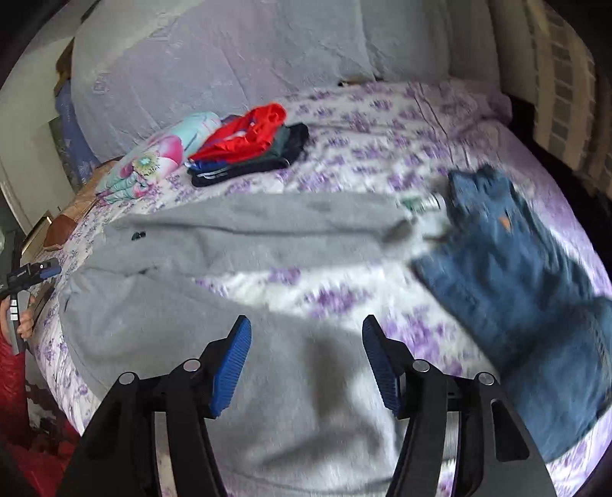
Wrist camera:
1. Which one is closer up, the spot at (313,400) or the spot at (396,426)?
spot at (396,426)
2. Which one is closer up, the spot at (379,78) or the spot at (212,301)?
spot at (212,301)
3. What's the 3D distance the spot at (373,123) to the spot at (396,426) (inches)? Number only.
24.3
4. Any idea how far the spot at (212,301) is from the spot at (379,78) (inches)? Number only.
28.8
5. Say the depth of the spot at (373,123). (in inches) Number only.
20.3
